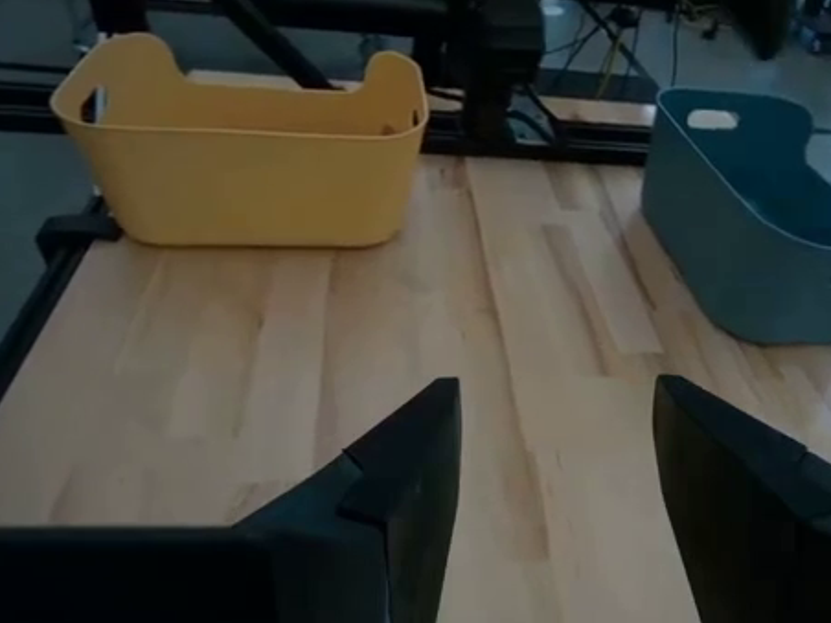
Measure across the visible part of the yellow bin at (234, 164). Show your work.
True size ≈ 25.0 cm
Edge pixels: (66, 132), (416, 160)
Apparent size = sqrt((416 - 66)^2 + (160 - 132)^2) = 351 px
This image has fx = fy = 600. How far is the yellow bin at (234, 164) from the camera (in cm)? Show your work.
Distance from the camera = focal length * true size / apparent size = 600 * 25.0 / 351 = 42.7 cm
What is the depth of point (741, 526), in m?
0.072
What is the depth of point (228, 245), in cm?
50.7
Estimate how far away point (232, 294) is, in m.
0.473
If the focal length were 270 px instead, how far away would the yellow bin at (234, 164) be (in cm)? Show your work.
Distance from the camera = focal length * true size / apparent size = 270 * 25.0 / 351 = 19.2 cm
